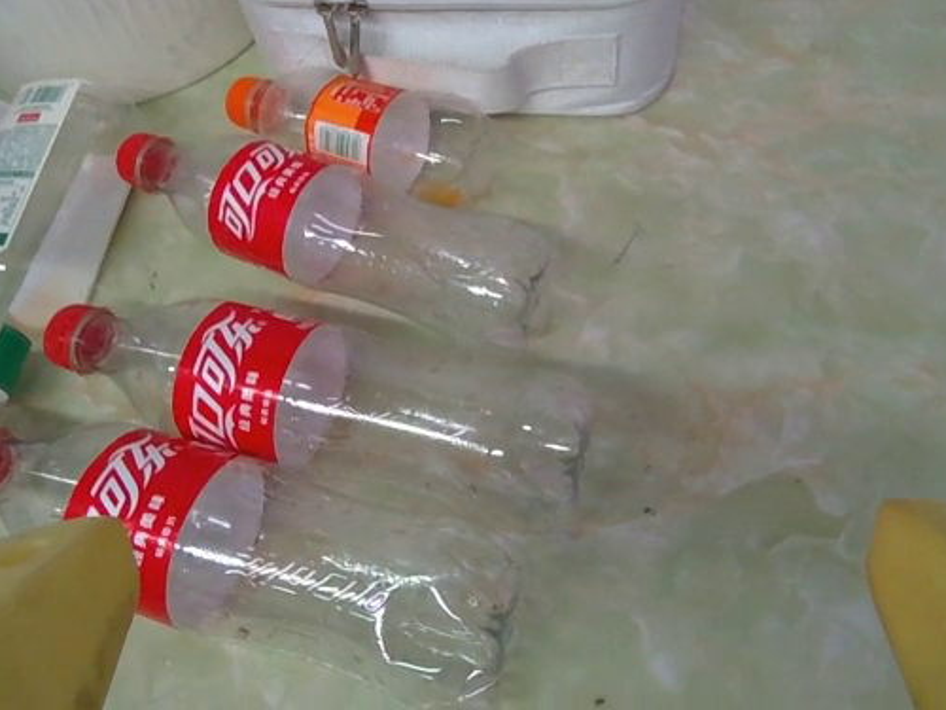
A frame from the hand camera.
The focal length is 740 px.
If the gripper moved right, as seen from its wrist camera, would that carry it toward the orange-capped bottle at (358,125)? Format: JSON
=> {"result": "no"}
Is nudging the red-capped bottles at (349,390) to the left in the camera frame the way to close the gap between it and the gripper? Format: JSON
=> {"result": "no"}
